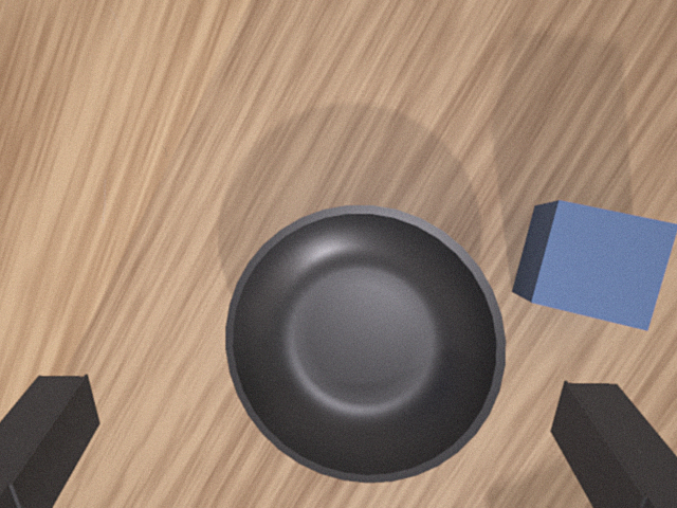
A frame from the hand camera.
Query: Determine whether the point at [275, 200] is located at a distance greater than 50 centimetres from the camera.
Result: No.
Query: I want to know how far the block at [595, 262] is from the camera. No need to be exact. Say it as you would aloud.
Result: Fifteen centimetres.
Query: If you stretched a string from the block at [595, 262] straight to the point at [36, 84], how long would it be? No need to be exact. Say it as you would aloud.
Result: Twenty-three centimetres.
Query: Which is nearer to the camera, would you say: the point at [459, 267] or the point at [141, 483]?
Result: The point at [459, 267].
Query: Which of these is closer to the viewer: the point at [673, 8] or the point at [36, 84]?
Result: The point at [673, 8].
